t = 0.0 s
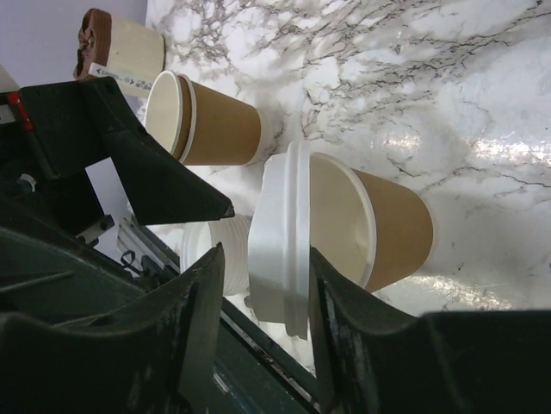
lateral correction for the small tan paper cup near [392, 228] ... right
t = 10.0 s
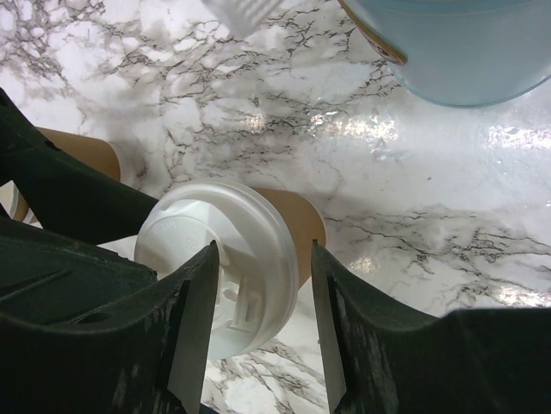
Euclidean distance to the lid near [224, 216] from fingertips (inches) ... 0.9
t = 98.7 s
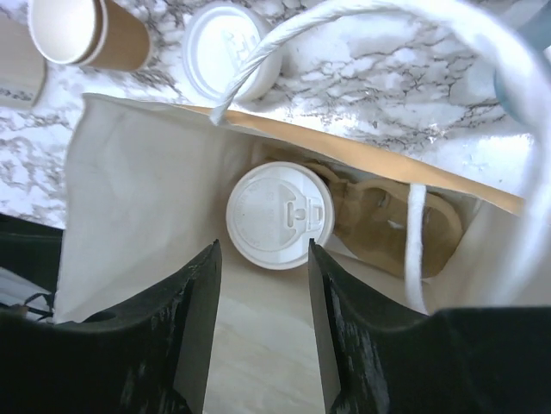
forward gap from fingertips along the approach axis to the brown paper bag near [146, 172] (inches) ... 2.5
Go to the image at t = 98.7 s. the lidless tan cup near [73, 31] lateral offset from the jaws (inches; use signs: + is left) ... 7.7
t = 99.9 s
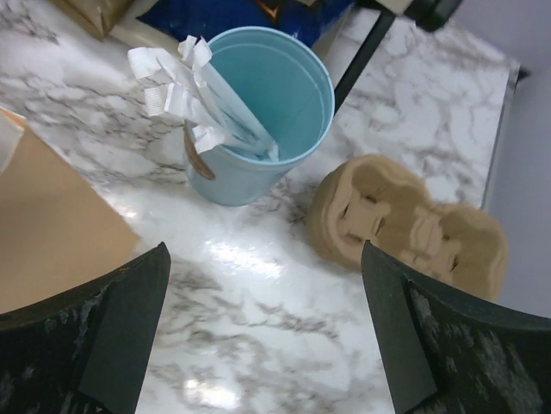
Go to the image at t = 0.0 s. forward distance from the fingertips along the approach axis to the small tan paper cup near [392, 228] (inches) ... 0.8
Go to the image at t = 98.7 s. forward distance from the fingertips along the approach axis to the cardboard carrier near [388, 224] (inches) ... 5.2
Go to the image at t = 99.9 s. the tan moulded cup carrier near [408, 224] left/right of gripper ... right
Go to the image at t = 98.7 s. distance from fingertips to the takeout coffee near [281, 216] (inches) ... 4.9
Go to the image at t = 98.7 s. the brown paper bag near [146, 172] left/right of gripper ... left
